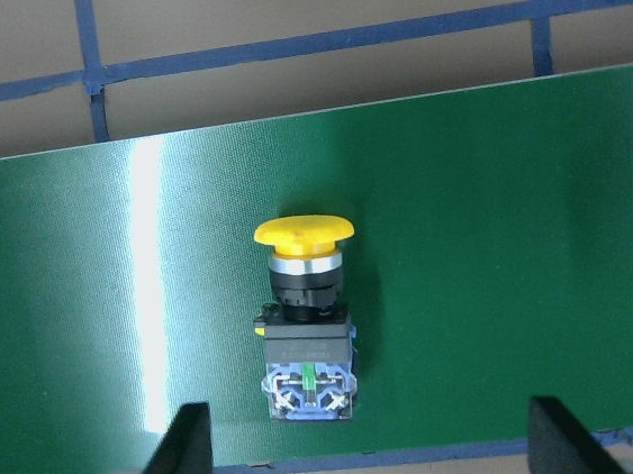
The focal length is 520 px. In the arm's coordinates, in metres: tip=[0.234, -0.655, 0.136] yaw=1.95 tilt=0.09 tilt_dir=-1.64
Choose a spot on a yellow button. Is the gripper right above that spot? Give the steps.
Yellow button: at (304, 312)
Going straight down, the gripper lands at: (368, 348)
Offset right in the picture ≈ -0.025 m
Offset up in the picture ≈ 0.021 m
Picture right, in the arm's axes = (cos(yaw), sin(yaw)) = (cos(1.95), sin(1.95)) = (-0.370, 0.929)
Picture up, in the arm's axes = (-sin(yaw), cos(yaw)) = (-0.929, -0.370)
Move = offset right * picture right + offset up * picture up = -0.025 * (-0.370, 0.929) + 0.021 * (-0.929, -0.370) = (-0.010, -0.031) m
Target = tip + move = (0.234, -0.655) + (-0.010, -0.031) = (0.224, -0.686) m
Distance to move = sqrt((-0.010)^2 + (-0.031)^2) = 0.033 m
Lined up (within 0.02 m)? 0.033 >= 0.02, so no
